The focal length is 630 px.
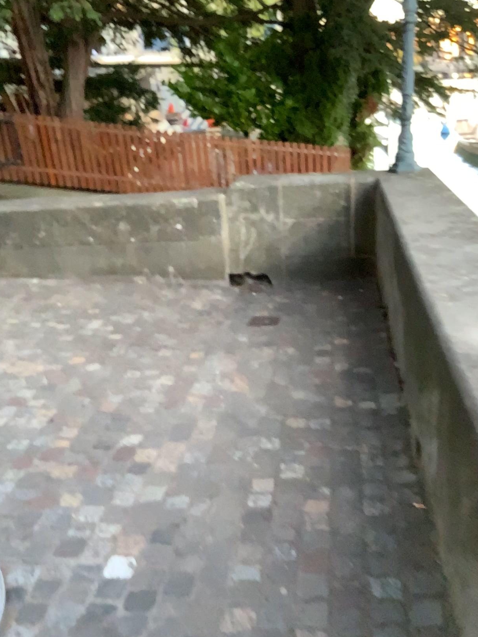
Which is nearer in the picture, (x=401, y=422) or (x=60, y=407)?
(x=401, y=422)

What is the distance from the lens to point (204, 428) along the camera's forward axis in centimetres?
289

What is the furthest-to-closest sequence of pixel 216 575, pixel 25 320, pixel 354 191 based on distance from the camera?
pixel 354 191 → pixel 25 320 → pixel 216 575

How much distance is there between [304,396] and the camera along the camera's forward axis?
3.12 metres

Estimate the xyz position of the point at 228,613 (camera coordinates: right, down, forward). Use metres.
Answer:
(-0.03, 0.85, 1.80)

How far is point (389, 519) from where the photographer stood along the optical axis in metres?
2.16

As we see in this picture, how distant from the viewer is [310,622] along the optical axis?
175 centimetres

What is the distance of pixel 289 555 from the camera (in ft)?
6.65

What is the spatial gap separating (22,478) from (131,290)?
2592 mm

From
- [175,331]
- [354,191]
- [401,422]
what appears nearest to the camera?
[401,422]

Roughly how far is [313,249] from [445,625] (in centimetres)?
355

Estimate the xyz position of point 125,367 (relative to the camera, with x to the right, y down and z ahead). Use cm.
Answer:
(-65, 28, 361)

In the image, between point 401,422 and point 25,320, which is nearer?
point 401,422

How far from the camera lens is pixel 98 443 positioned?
283 cm

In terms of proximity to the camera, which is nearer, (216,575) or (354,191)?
(216,575)

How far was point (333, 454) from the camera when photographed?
2591mm

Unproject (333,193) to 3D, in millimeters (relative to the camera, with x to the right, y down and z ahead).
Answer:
(742, -974, 4945)

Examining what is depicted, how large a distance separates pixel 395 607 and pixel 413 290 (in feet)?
3.63

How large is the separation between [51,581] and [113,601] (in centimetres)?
24

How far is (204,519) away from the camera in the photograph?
7.38 ft

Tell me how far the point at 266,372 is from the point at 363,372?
1.70 ft

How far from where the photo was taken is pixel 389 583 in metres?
1.86

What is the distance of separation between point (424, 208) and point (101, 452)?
2.16m
